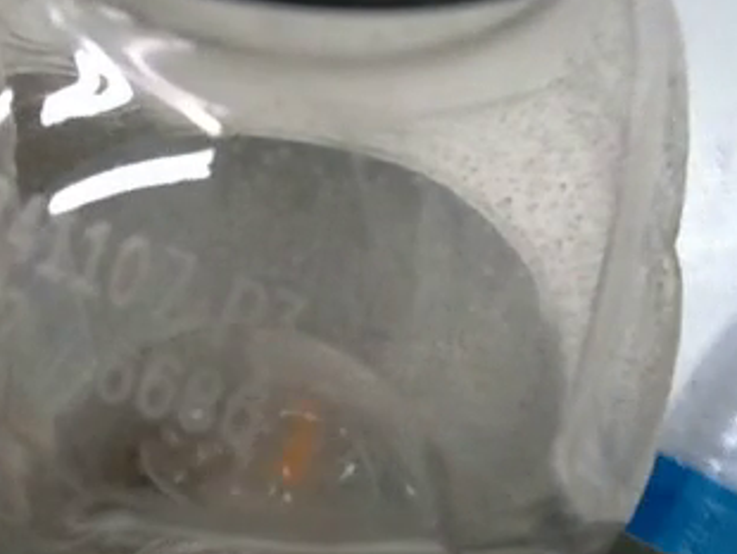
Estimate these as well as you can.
Q: For this image, determine the depth of the spot at (709, 350).
A) 0.703 meters B) 0.425 meters
A: B
Q: What's the range from the camera to the spot at (595, 536)?
A) 0.097 meters B) 0.062 meters
A: A
Q: Compute the depth of the spot at (721, 196) in camera coordinates.
A) 0.238 meters B) 0.435 meters
A: B
